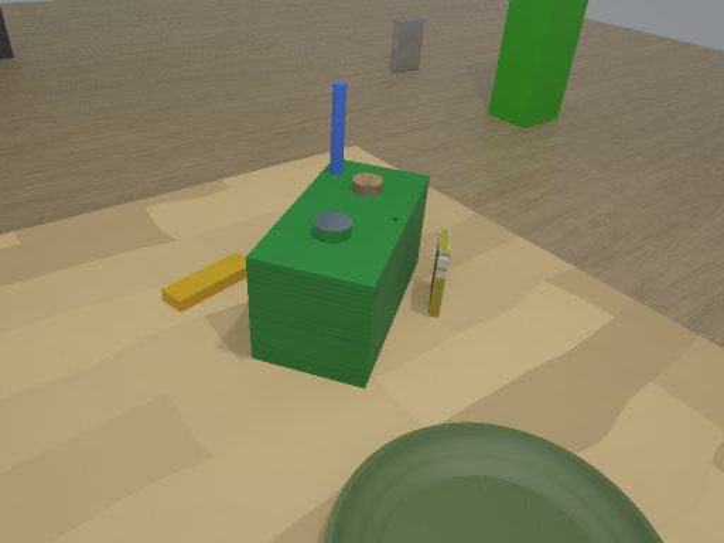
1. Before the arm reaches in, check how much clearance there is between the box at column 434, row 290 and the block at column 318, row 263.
0.7 inches
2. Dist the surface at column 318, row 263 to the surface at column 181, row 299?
5.1 inches
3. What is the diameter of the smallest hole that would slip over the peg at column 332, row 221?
0.9 inches
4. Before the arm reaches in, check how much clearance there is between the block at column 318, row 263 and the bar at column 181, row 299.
1.6 inches
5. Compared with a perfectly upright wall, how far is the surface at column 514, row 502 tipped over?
90°
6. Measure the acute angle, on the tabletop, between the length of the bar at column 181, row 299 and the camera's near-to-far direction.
37°
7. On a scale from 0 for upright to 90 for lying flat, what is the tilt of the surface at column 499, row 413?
90°
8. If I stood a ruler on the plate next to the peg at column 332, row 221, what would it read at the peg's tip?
0.3 inches
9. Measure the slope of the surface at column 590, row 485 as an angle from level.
34°
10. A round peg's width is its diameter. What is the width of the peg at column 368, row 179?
0.8 inches
